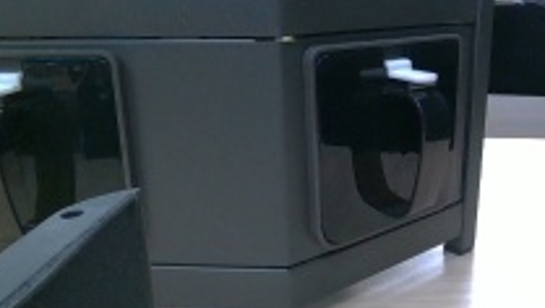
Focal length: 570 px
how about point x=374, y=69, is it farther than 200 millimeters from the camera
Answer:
No.
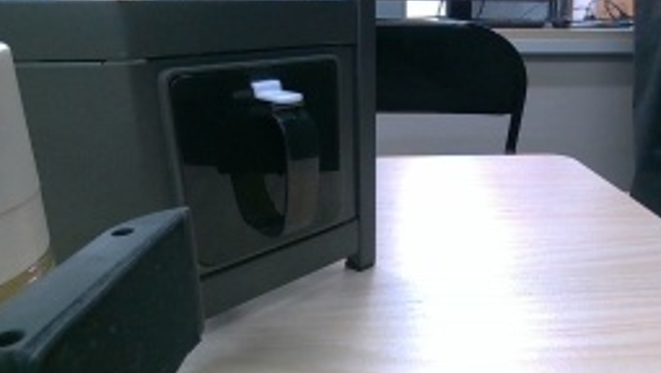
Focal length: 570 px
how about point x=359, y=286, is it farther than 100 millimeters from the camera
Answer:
Yes.
